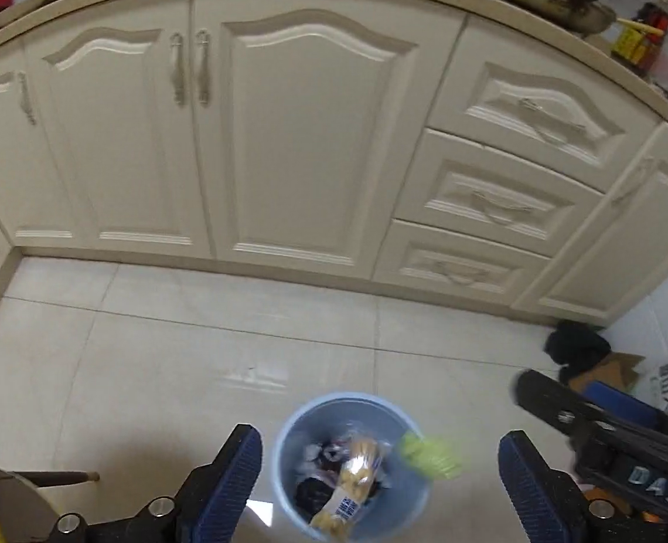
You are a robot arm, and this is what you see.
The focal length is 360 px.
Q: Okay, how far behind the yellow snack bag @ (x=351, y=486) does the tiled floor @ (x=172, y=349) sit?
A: Around 22.9 centimetres deeper.
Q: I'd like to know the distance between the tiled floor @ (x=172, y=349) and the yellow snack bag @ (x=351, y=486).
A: It's about 53.5 centimetres.
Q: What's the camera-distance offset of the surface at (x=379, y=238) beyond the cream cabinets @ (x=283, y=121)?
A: It's 21.5 centimetres deeper.
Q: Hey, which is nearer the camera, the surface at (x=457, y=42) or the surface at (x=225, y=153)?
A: I'd say the surface at (x=457, y=42).
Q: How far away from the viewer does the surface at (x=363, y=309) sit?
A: 97.2 centimetres.
